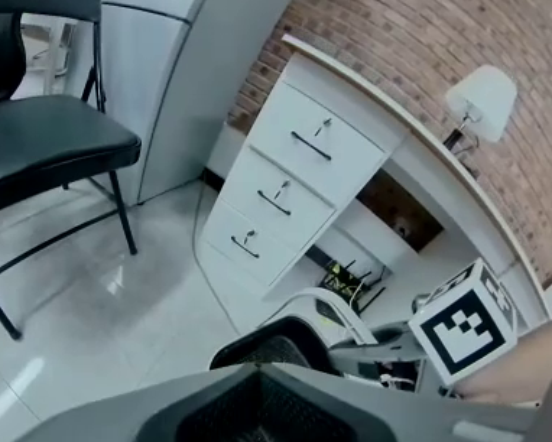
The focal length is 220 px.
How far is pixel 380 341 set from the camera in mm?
237

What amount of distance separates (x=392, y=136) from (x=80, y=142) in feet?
2.13

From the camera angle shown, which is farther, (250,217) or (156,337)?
(250,217)

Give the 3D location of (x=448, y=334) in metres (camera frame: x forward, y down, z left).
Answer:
(0.131, 0.081, -0.135)

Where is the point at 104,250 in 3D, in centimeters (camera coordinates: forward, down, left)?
(60.2, 8.1, 56.7)

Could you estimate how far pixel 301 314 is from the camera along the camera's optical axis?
867 mm

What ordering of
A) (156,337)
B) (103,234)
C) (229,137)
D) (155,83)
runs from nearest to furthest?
(156,337) → (155,83) → (103,234) → (229,137)

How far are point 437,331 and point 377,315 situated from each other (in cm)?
99.2

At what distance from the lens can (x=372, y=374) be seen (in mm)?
177

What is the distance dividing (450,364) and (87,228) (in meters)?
0.94

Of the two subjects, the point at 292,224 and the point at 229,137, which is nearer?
the point at 292,224

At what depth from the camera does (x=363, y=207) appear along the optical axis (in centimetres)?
97.8

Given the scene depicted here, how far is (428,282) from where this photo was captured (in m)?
0.81

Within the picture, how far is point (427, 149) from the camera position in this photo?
477 millimetres

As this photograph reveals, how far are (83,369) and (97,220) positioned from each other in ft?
1.33

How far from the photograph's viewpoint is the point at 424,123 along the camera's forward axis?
0.90 meters

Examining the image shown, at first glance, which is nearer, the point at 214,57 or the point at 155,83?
the point at 155,83

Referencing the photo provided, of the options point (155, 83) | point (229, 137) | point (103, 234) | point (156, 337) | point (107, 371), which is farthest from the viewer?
point (229, 137)

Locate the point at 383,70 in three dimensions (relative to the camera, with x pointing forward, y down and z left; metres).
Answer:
(0.871, -0.689, -0.483)

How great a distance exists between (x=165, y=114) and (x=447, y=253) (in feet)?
3.94

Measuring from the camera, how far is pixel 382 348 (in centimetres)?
18.3

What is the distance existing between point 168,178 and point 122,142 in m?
0.55

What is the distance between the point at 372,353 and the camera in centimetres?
18.5
